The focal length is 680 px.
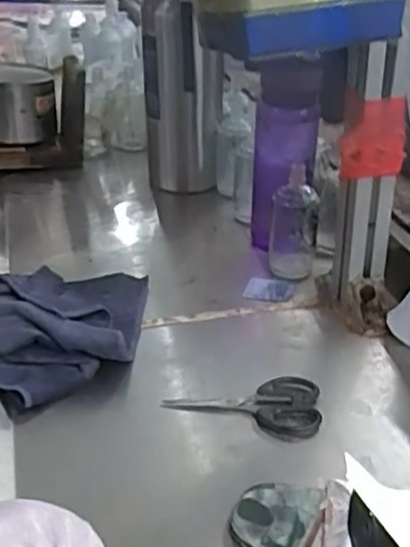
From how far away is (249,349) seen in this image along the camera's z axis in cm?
64.8

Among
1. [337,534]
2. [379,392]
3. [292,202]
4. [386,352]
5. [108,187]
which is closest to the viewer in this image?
[337,534]

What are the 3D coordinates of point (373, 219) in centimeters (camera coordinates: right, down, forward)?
(16.7, -5.2, 67.6)

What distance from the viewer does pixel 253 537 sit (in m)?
0.428

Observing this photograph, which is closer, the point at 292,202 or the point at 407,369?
the point at 407,369

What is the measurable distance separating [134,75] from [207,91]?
25.5 centimetres

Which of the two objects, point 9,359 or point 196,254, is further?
point 196,254

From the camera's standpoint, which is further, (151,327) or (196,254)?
(196,254)

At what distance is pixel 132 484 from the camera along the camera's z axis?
1.690 ft

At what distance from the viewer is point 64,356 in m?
0.610

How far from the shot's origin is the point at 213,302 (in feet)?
2.415

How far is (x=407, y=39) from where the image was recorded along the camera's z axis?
1.320 ft

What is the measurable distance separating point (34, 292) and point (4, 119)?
489mm

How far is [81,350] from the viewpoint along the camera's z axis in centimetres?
60.6

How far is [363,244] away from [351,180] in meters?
0.073

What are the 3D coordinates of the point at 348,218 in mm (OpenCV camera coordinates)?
(139, -51, 662)

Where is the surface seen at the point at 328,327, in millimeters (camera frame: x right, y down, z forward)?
(128, 56, 690)

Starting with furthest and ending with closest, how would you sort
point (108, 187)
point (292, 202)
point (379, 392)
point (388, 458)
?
point (108, 187) → point (292, 202) → point (379, 392) → point (388, 458)

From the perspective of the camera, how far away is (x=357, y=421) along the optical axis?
55.2cm

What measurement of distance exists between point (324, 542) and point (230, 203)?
58.5 cm

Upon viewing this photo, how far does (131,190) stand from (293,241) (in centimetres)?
38.9

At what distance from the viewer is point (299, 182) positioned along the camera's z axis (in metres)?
0.746

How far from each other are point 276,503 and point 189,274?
0.370 m
